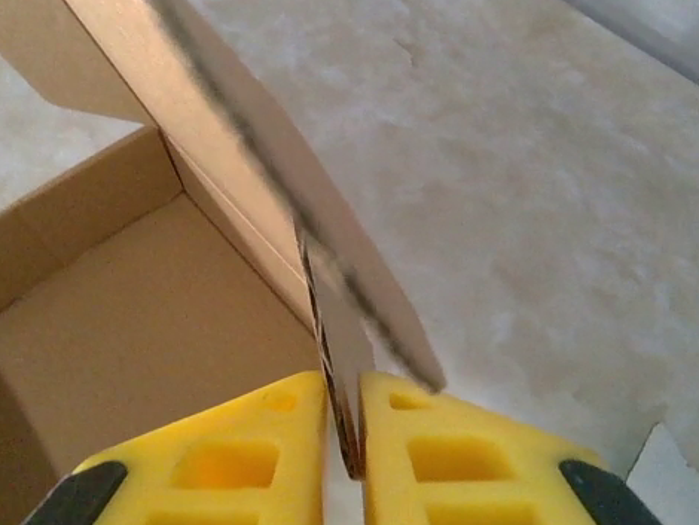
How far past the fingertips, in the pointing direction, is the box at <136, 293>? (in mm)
160 millimetres forward.
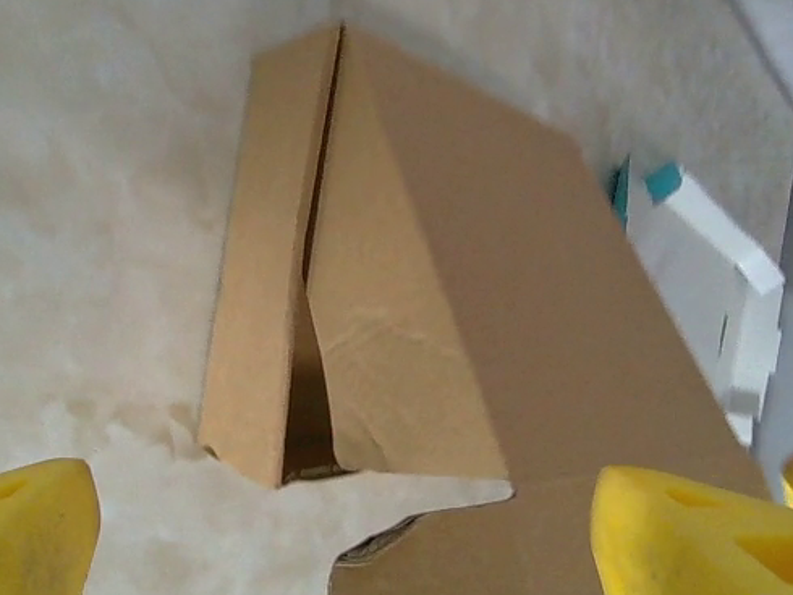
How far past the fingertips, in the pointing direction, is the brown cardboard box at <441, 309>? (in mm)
71 millimetres forward.
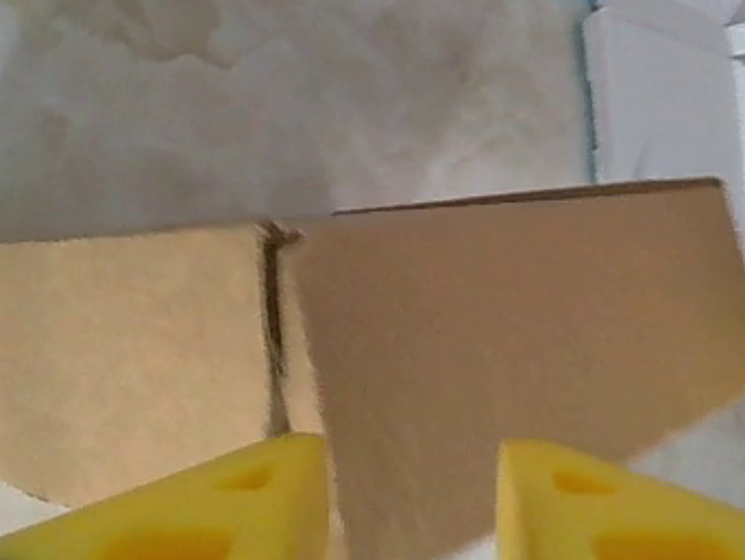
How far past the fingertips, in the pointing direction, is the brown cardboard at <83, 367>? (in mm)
53 millimetres forward.
